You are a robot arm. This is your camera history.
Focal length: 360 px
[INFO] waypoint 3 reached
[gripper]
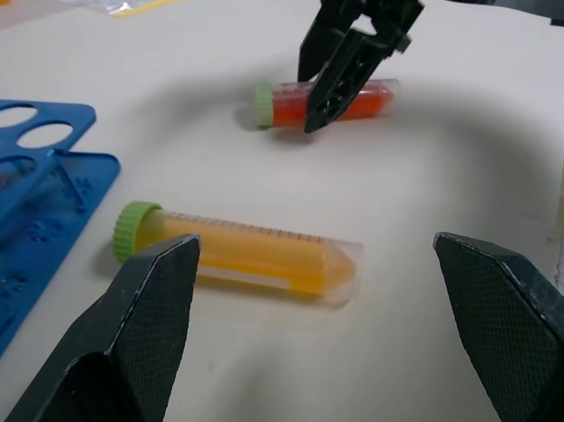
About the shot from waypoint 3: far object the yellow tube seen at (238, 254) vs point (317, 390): yellow tube seen at (238, 254)
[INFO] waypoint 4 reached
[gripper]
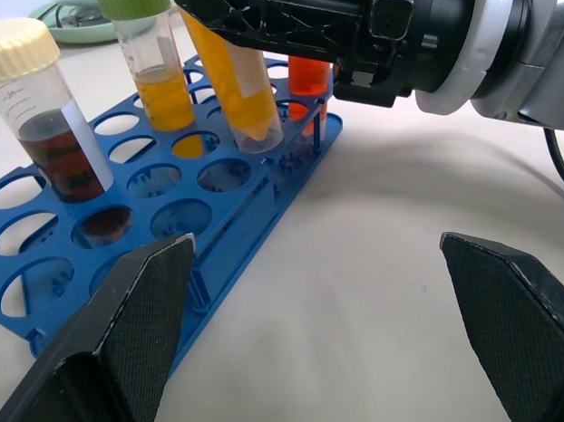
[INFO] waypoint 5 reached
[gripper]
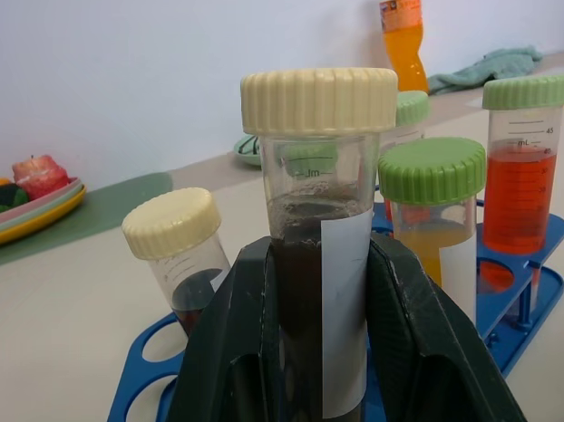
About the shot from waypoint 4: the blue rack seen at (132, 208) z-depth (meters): 0.167
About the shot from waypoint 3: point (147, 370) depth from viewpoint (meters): 0.066
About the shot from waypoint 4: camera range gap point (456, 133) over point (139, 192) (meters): 0.082
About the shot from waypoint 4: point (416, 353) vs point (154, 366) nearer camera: point (154, 366)
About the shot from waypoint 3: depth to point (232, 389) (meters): 0.144
